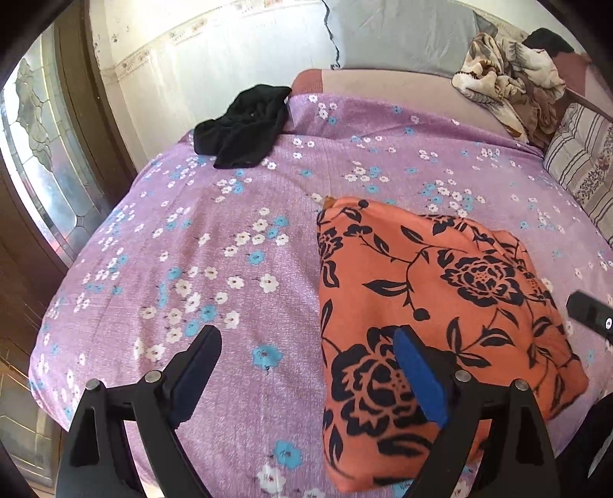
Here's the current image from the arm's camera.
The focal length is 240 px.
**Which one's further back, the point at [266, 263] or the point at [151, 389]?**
The point at [266, 263].

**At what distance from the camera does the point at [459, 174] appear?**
37.7 cm.

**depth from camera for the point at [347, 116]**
50.6 cm.

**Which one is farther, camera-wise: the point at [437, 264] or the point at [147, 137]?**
The point at [147, 137].

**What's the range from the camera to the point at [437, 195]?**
33.7 cm.

